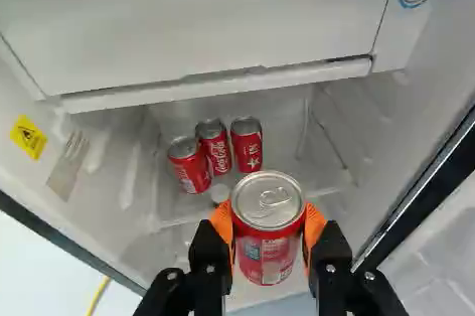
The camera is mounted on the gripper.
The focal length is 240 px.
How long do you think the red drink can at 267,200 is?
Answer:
roughly 76 millimetres
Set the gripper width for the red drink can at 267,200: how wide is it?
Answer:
roughly 40 millimetres
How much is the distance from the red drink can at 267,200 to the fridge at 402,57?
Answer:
roughly 264 millimetres
